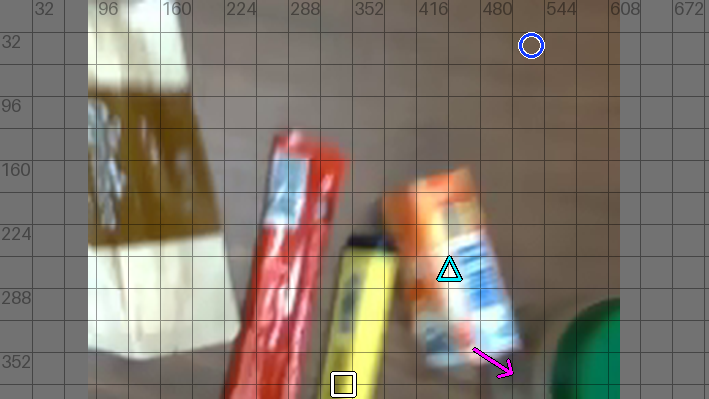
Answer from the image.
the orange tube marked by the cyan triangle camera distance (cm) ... 36.2
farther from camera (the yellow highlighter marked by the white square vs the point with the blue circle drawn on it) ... point with the blue circle drawn on it
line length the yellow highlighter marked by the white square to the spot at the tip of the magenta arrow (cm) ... 7.0
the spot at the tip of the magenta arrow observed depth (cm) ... 38.6
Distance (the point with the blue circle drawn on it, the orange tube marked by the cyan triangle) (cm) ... 13.8
